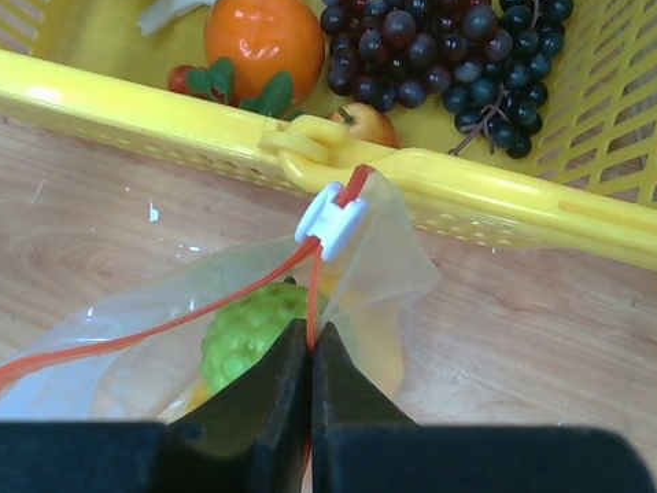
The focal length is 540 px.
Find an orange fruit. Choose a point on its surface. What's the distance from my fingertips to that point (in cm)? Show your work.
Where the fingertips would meet: at (311, 336), depth ≈ 14.9 cm
Orange fruit: at (261, 25), depth ≈ 34.1 cm
Forward = object depth - fingertip depth = 34.1 - 14.9 = 19.2 cm
Right of the fingertips ≈ -4.1 cm
Down from the fingertips ≈ -17.4 cm
Total distance = √(forward² + right² + down²) = √(19.2² + (-4.1)² + (-17.4)²) = 26.2 cm
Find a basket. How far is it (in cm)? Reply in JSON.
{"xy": [650, 166], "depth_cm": 22.1}
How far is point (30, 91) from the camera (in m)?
0.166
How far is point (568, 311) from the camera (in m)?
0.378
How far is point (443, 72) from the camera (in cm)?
33.9
